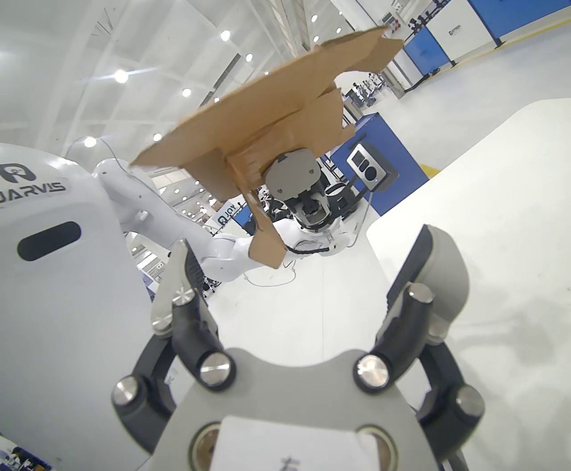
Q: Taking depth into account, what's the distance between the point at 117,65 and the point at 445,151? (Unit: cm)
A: 474 centimetres
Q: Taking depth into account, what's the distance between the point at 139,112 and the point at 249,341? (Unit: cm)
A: 480 centimetres
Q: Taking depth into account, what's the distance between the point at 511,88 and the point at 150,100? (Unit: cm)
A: 557 centimetres
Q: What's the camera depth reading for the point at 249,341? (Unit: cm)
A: 192 centimetres
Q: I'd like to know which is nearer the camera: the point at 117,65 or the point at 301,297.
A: the point at 301,297
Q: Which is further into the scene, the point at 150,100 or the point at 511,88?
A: the point at 150,100
